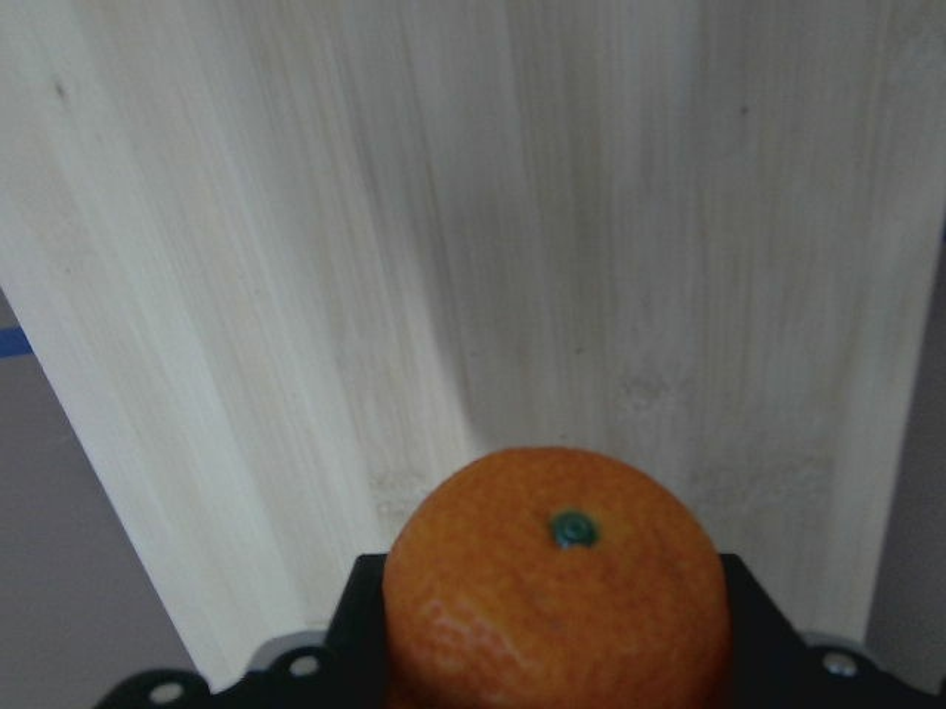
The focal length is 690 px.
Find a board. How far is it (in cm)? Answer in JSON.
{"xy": [518, 223], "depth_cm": 16.6}
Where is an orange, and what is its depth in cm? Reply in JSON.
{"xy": [557, 579], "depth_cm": 11.8}
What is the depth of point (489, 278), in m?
0.174
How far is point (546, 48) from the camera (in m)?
0.146
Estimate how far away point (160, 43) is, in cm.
15.8
